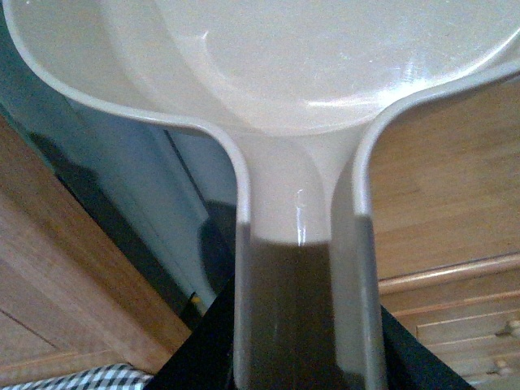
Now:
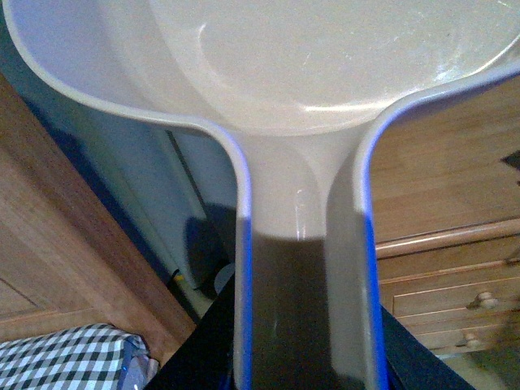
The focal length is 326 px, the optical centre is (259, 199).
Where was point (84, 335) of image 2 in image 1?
[105, 376]
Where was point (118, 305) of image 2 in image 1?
[136, 346]
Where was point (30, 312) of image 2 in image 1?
[51, 354]
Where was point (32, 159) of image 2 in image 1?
[48, 215]
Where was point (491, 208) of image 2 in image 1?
[517, 236]
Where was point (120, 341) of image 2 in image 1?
[140, 384]
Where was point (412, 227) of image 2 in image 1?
[433, 259]
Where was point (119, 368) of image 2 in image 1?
out of view
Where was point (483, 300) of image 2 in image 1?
[513, 328]
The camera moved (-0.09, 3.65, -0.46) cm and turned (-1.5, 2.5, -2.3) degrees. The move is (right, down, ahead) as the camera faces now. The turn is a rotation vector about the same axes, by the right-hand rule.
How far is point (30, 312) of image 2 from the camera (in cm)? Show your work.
Same point in image 1: (51, 354)
Lens distortion: small
Corrected for the turn = (51, 354) rotated by (1.5, -2.5, 2.3) degrees = (27, 339)
Parallax in y = 339 − 312 = 27 px
Pixels from centre = 339 − 199 = 140 px
Depth = (focal length × move down − pixels from centre × move ahead) ÷ parallax = (326 × 3.65 − 140 × (-0.46)) ÷ 27 = (1189.9 − (-64.4)) ÷ 27 = 1254.3 ÷ 27 = 46.5 cm
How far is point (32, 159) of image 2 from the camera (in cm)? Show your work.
Same point in image 1: (48, 215)
Lens distortion: small
Corrected for the turn = (48, 215) rotated by (1.5, -2.5, 2.3) degrees = (27, 198)
Parallax in y = 198 − 159 = 39 px
Pixels from centre = 198 − 199 = -1 px
Depth = (focal length × move down − pixels from centre × move ahead) ÷ parallax = (326 × 3.65 − (-1) × (-0.46)) ÷ 39 = (1189.9 − 0.46) ÷ 39 = 1189.44 ÷ 39 = 30.5 cm
